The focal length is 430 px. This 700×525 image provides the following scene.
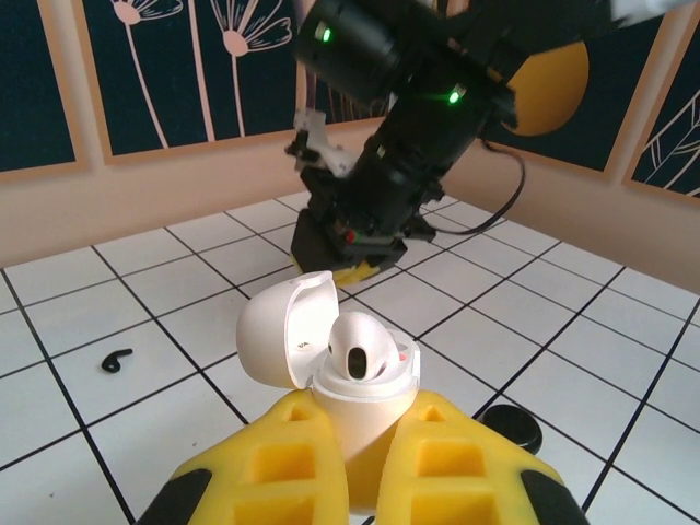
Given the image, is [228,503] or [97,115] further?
[97,115]

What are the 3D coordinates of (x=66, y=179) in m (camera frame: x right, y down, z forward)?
(-0.350, -0.106, 0.532)

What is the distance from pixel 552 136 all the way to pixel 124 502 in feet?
2.543

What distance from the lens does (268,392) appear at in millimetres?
387

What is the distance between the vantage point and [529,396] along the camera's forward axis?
1.337ft

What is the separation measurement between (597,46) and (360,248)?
0.609 m

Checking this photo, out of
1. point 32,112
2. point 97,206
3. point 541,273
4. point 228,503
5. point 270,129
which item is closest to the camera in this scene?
point 228,503

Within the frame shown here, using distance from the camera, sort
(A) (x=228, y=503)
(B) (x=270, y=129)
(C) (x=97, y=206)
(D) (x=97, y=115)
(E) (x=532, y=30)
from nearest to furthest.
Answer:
(A) (x=228, y=503) → (E) (x=532, y=30) → (D) (x=97, y=115) → (C) (x=97, y=206) → (B) (x=270, y=129)

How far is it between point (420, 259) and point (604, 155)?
360 millimetres

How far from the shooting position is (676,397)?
42.2 centimetres

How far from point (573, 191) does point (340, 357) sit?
0.777 metres

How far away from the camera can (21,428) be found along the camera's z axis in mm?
334

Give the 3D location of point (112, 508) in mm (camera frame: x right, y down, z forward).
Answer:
(-159, 164, 288)

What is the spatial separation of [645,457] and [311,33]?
41.6 centimetres

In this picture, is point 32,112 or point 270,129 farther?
point 270,129

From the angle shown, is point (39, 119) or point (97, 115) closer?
point (39, 119)

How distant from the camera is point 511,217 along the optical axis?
0.831 meters

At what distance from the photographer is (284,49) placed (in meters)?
0.678

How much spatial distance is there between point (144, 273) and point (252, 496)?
528 millimetres

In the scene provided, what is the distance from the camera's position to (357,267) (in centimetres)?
33.1

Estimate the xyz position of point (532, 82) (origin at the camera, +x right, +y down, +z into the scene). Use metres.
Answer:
(0.316, -0.313, 0.736)

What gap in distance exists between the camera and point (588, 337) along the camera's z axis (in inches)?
19.48

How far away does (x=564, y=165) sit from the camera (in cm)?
73.8
